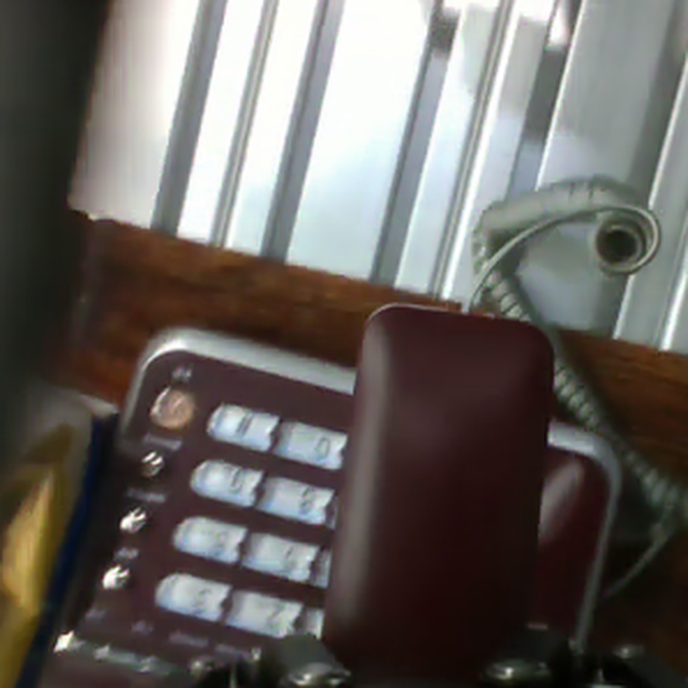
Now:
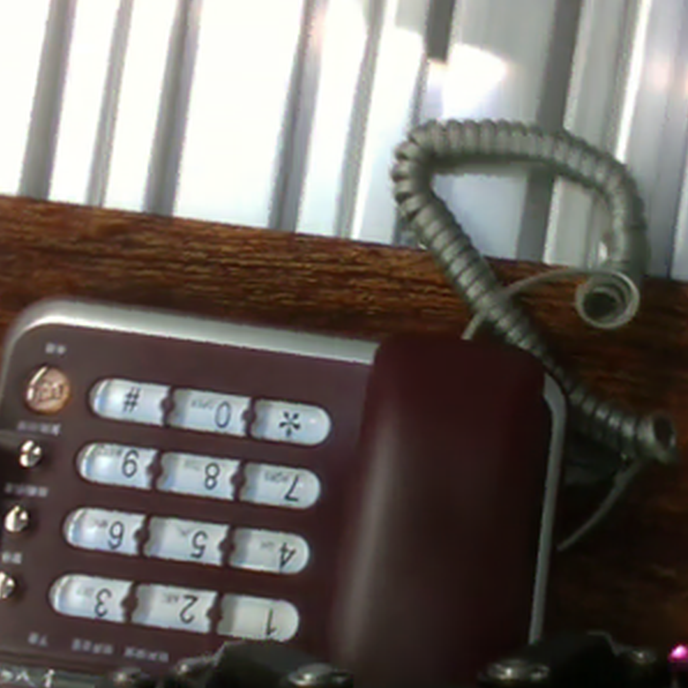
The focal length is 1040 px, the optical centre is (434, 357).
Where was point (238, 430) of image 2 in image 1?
[334, 464]
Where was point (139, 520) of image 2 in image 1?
[241, 533]
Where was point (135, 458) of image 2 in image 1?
[242, 478]
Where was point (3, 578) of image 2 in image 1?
[118, 570]
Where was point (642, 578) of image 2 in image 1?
[669, 626]
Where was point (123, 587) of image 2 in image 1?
[222, 590]
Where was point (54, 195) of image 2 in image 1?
[182, 229]
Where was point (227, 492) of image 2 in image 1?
[319, 518]
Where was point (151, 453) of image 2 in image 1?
[257, 475]
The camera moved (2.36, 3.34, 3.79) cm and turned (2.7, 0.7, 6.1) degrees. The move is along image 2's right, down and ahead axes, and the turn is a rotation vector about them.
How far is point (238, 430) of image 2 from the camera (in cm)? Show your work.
In image 1: (334, 464)
Lens distortion: small
With the camera's turn undone = (334, 464) rotated by (-2.7, -0.7, -6.1) degrees = (335, 525)
Disparity in x = 335 - 238 = 97 px
Pixels from centre = 335 - 434 = -99 px
Depth = (focal length × move right - pixels from centre × move ahead) / disparity = (1040 × 2.36 - (-99) × 3.79) / 97 = (2454.4 - (-375.21)) / 97 = 2829.61 / 97 = 29.2 cm
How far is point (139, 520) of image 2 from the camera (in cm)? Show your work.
In image 1: (241, 533)
Lens distortion: small
With the camera's turn undone = (241, 533) rotated by (-2.7, -0.7, -6.1) degrees = (249, 605)
Disparity in x = 249 - 139 = 110 px
Pixels from centre = 249 - 434 = -185 px
Depth = (focal length × move right - pixels from centre × move ahead) / disparity = (1040 × 2.36 - (-185) × 3.79) / 110 = (2454.4 - (-701.15)) / 110 = 3155.55 / 110 = 28.7 cm
